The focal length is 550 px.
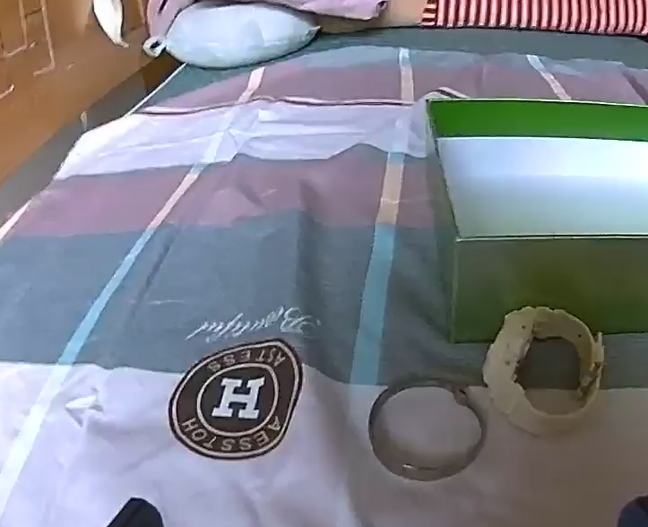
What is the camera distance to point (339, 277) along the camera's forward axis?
1.199 feet

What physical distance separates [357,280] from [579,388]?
0.523ft

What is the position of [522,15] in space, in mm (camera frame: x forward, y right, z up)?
(902, 347, 471)

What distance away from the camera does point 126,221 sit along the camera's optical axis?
0.469 m

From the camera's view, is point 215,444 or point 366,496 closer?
point 366,496

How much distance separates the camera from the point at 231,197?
473mm

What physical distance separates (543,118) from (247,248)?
0.849ft

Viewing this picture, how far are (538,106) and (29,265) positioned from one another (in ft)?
1.482

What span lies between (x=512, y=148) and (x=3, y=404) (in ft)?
1.409

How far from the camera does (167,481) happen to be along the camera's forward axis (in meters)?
0.251

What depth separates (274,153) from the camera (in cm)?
53.9

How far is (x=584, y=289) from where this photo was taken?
0.899 ft

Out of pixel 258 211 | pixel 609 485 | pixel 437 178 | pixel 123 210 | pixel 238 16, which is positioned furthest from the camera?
pixel 238 16

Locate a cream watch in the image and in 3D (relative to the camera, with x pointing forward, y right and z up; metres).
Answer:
(546, 372), at (0.279, 0.121, -0.058)

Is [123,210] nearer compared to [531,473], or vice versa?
[531,473]

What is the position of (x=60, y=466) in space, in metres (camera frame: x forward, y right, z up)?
(0.265, -0.149, -0.105)

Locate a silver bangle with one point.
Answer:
(427, 427)

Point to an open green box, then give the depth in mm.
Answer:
(640,282), 267 mm

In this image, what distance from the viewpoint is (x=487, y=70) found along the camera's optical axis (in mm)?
693

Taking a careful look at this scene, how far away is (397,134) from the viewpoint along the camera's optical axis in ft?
1.780
